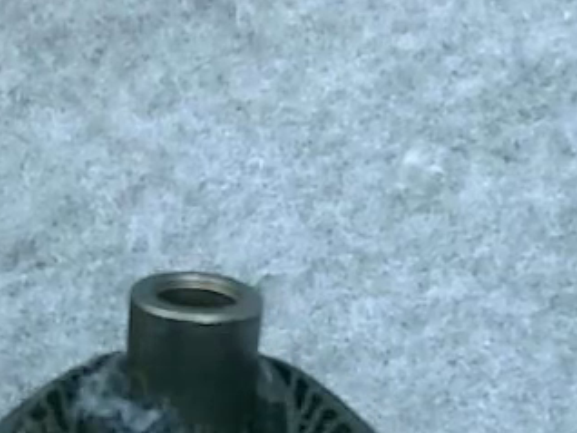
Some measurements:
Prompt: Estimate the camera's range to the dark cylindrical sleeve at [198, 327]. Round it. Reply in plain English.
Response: Estimated at 4 in.

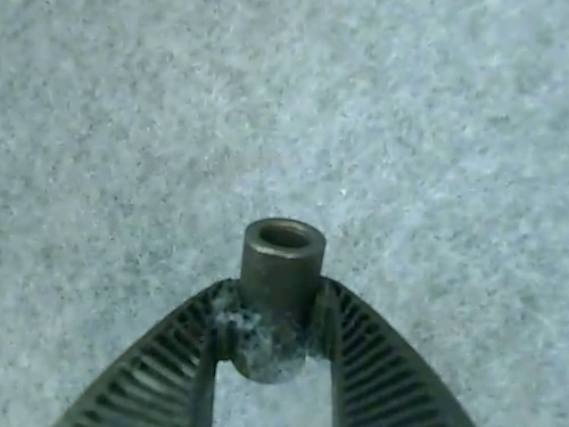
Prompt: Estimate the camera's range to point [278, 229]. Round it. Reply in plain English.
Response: Estimated at 5 in.

